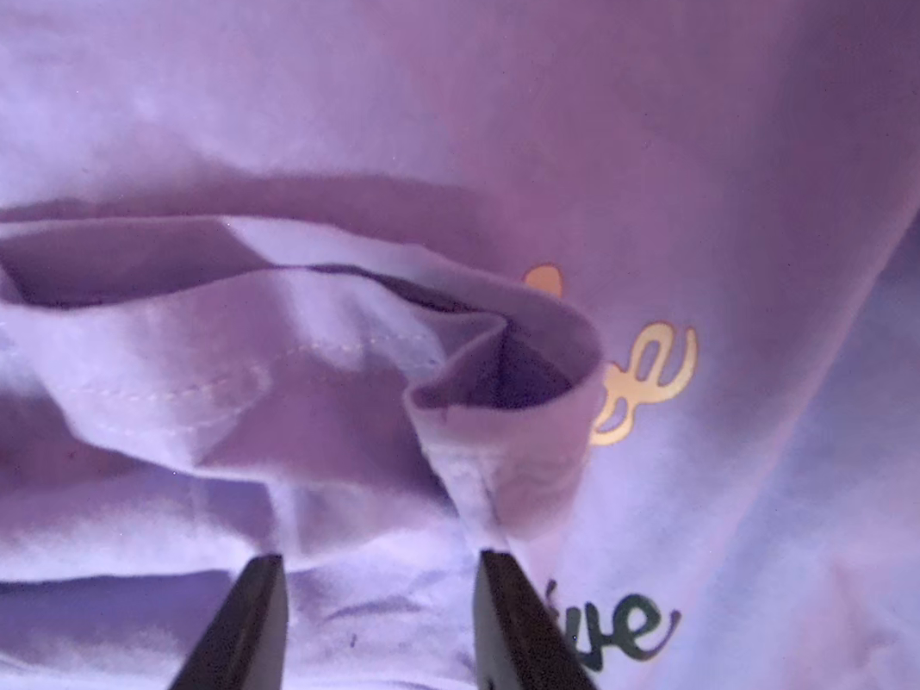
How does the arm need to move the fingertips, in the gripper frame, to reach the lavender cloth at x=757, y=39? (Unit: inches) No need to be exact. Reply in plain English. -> 2 inches right, 3 inches up and 1 inch forward in the hand's frame.
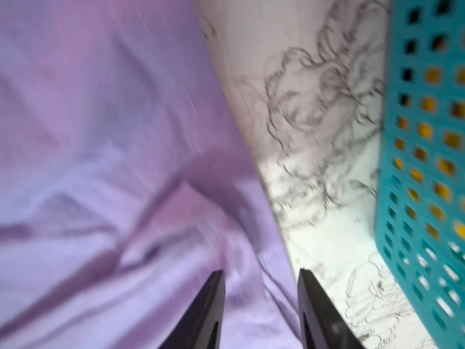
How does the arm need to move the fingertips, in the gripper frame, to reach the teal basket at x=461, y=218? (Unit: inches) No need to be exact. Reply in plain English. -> 3 inches right, 1 inch up and 0 inches back in the hand's frame.
